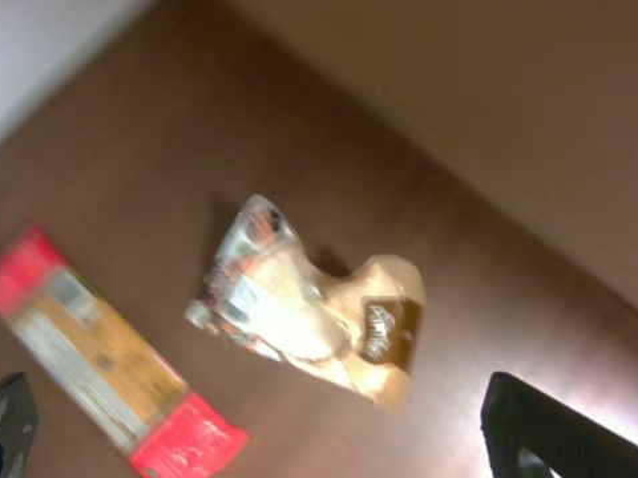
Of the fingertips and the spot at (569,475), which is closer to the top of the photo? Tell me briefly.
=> The fingertips are nearer the top of the photo than the spot at (569,475).
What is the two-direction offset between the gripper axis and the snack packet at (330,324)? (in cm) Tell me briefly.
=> Move 6.3 cm right and 18.0 cm down.
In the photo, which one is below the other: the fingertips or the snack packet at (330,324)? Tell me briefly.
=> In the photo, the fingertips are below the snack packet at (330,324).
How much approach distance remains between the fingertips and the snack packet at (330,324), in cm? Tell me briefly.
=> About 27.6 cm along the axis.
